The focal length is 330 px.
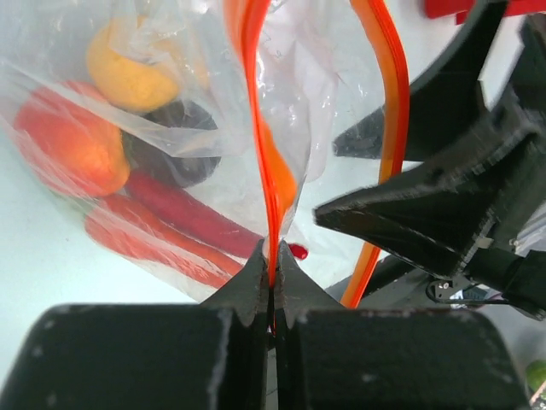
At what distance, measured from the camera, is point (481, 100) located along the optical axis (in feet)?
0.61

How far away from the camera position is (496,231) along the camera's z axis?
0.15 meters

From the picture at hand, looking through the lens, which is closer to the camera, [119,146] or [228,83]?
[119,146]

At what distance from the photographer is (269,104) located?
330 millimetres

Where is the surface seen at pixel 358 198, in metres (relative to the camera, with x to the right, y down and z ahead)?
(0.042, -0.002, 0.168)

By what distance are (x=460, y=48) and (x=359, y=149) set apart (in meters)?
0.08

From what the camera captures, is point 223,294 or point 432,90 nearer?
point 223,294

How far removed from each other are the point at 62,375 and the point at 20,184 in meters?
0.29

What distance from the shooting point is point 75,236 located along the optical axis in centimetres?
28.5

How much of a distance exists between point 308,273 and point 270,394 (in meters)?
0.32

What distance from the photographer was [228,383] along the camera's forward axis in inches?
1.58

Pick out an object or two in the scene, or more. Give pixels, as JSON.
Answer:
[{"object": "orange-red zip strip", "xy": [257, 128]}]

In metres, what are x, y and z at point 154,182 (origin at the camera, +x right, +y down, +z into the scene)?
(-0.102, -0.017, 0.283)

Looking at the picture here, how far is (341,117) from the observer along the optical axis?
0.38 meters

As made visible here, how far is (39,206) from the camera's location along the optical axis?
0.27 metres

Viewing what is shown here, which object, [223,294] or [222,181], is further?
[222,181]

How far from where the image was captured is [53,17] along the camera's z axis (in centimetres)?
24.2

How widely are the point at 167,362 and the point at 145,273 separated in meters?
0.32
